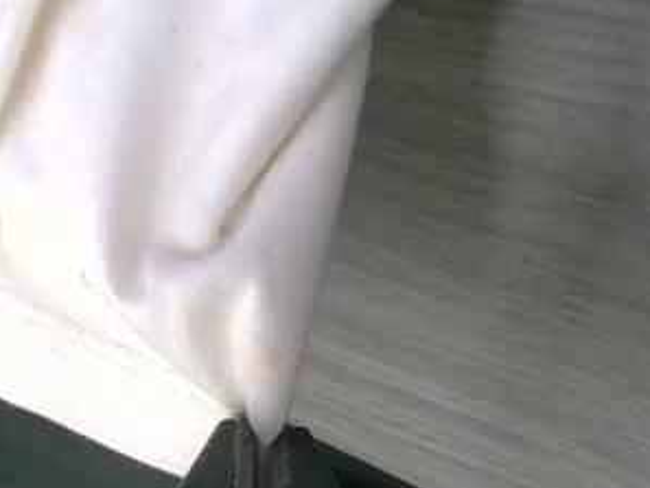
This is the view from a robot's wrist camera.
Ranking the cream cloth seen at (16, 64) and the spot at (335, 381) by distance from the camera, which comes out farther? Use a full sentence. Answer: Out of the cream cloth seen at (16, 64) and the spot at (335, 381), the one further from the camera is the spot at (335, 381).
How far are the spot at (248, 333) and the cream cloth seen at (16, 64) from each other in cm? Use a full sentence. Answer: The spot at (248, 333) and the cream cloth seen at (16, 64) sit about 7 cm from each other.
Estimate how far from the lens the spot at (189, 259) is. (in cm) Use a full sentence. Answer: By my estimate, the spot at (189, 259) is 14 cm from the camera.
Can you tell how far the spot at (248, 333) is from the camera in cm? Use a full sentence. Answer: Measured from the camera, the spot at (248, 333) is 14 cm away.
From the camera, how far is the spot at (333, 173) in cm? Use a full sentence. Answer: In this image, the depth of the spot at (333, 173) is roughly 15 cm.
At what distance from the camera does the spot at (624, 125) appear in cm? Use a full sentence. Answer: The distance from the camera to the spot at (624, 125) is 19 cm.
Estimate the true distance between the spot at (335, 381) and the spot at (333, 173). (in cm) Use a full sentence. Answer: The distance separating the spot at (335, 381) and the spot at (333, 173) is roughly 11 cm.
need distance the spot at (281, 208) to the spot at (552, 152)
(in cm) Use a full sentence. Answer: The actual distance between the spot at (281, 208) and the spot at (552, 152) is close to 9 cm.
